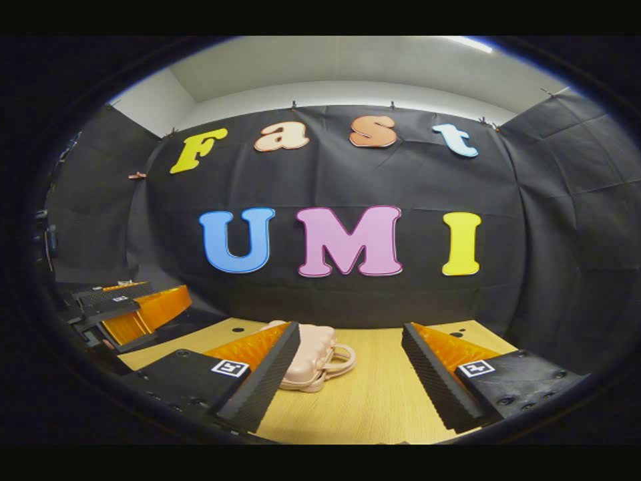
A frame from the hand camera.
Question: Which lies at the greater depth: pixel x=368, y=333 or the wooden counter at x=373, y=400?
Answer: Comparing how far pixel x=368, y=333 and the wooden counter at x=373, y=400 are from the camera, the farther is pixel x=368, y=333.

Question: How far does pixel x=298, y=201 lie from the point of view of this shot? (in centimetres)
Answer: The depth of pixel x=298, y=201 is 71.7 cm.

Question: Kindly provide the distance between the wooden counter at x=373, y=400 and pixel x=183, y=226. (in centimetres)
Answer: The vector from the wooden counter at x=373, y=400 to pixel x=183, y=226 has a length of 95.2 cm.

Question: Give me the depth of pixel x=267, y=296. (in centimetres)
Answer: Looking through the camera, pixel x=267, y=296 is about 76.2 cm away.

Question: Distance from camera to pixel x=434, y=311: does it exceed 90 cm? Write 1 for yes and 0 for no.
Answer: 0

